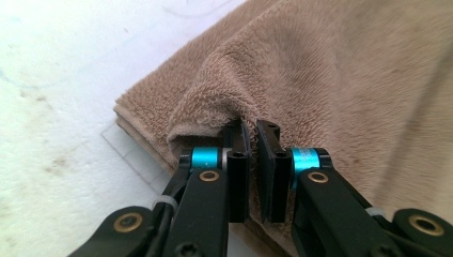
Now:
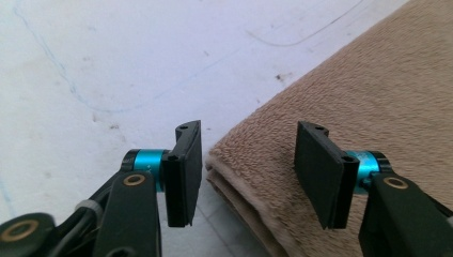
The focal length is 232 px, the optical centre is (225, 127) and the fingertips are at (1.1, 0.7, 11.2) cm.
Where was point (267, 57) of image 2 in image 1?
[181, 27]
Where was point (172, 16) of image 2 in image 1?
[94, 1]
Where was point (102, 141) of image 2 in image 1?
[29, 111]
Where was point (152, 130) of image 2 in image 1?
[76, 97]
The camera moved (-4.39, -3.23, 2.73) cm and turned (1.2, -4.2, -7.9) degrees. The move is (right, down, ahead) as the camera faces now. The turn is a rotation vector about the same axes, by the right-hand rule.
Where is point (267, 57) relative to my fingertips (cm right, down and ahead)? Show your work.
Match in image 1: (181, 27)
Lens distortion: small
With the camera's turn undone = (181, 27) rotated by (-1.2, 4.2, 7.9) degrees = (212, 30)
Parallax in x = 212 - 267 = -55 px
Pixels from centre = 212 - 225 = -13 px
Depth = (focal length · move right - pixels from centre · move ahead) / parallax = (232 · (-4.39) - (-13) · 2.73) / (-55) = (-1018.48 - (-35.49)) / (-55) = -982.99 / (-55) = 17.9 cm
Right of the camera = (x - centre x) · depth / focal length = (267 - 225) · 17.9 / 232 = 3.2 cm
Down from the camera = (y - centre y) · depth / focal length = (57 - 127) · 17.9 / 232 = -5.4 cm
From the fingertips = (right, down, depth) - fingertips = (3.2, -5.4, 17.9) - (1.1, 0.7, 11.2) = (2.1, -6.1, 6.7) cm
Would the fingertips close on that exact spot? no
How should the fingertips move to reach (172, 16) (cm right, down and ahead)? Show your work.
Match in image 1: (94, 1)
Lens distortion: small
With the camera's turn undone = (94, 1) rotated by (-1.2, 4.2, 7.9) degrees = (134, -3)
Parallax in x = 134 - 172 = -38 px
Pixels from centre = 134 - 225 = -91 px
Depth = (focal length · move right - pixels from centre · move ahead) / parallax = (232 · (-4.39) - (-91) · 2.73) / (-38) = (-1018.48 - (-248.43)) / (-38) = -770.05 / (-38) = 20.3 cm
Right of the camera = (x - centre x) · depth / focal length = (172 - 225) · 20.3 / 232 = -4.6 cm
Down from the camera = (y - centre y) · depth / focal length = (16 - 127) · 20.3 / 232 = -9.7 cm
From the fingertips = (right, down, depth) - fingertips = (-4.6, -9.7, 20.3) - (1.1, 0.7, 11.2) = (-5.7, -10.4, 9.1) cm
Would the fingertips close on that exact spot? no
